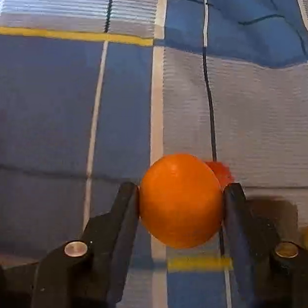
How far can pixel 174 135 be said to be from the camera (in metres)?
0.195

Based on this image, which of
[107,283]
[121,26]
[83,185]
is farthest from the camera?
[121,26]

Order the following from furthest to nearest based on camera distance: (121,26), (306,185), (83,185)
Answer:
(121,26) → (306,185) → (83,185)

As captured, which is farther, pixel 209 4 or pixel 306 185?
pixel 209 4

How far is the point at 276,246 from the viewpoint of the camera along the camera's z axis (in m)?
0.080

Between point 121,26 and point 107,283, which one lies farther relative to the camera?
point 121,26

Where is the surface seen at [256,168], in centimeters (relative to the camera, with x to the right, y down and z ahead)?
(6.7, 1.0, 19.4)

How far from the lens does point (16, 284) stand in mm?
74

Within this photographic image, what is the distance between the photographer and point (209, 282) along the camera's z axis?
0.159m

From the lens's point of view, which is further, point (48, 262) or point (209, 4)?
point (209, 4)

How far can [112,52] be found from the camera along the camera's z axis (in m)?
0.212

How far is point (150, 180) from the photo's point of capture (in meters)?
0.119

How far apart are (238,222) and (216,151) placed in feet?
0.340

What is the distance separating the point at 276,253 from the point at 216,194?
4.2cm

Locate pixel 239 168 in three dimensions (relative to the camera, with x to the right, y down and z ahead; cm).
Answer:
(5.5, 1.0, 19.2)

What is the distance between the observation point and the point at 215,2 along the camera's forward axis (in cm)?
24.3

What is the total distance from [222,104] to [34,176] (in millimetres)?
134

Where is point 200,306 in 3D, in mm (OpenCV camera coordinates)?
(23, 84, 152)

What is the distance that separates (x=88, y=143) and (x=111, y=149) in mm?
15

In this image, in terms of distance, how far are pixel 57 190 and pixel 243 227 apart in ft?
0.365

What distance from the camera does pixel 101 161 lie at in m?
0.179

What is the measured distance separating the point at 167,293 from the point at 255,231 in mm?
85

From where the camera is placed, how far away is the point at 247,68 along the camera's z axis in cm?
22.9
